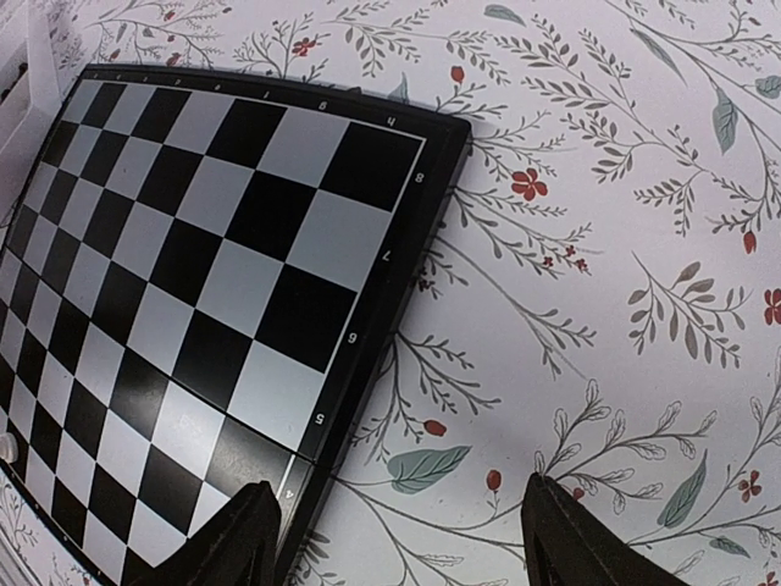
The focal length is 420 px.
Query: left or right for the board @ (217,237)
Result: left
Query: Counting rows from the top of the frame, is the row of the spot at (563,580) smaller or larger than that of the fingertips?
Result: larger
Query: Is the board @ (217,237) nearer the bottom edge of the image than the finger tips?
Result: no
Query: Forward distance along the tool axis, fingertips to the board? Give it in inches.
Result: 3.7 in
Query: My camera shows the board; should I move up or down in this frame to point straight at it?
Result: up
